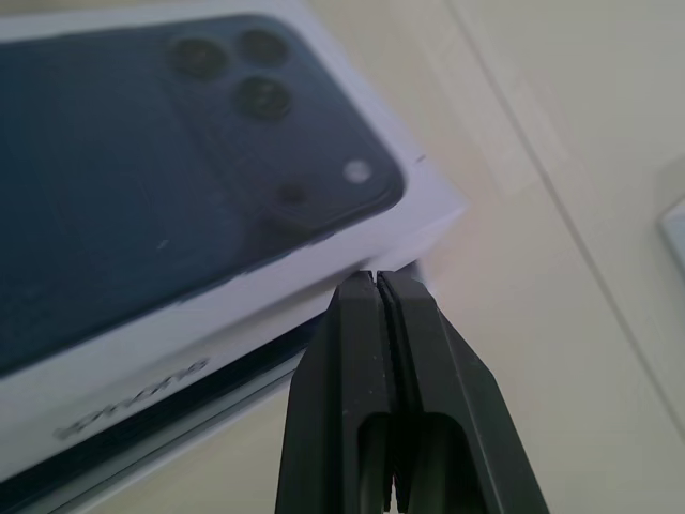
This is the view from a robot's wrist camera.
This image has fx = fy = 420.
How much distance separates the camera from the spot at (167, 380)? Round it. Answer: 4 in
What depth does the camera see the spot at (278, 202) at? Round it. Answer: 4 in
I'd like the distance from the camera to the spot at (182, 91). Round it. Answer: 4 in
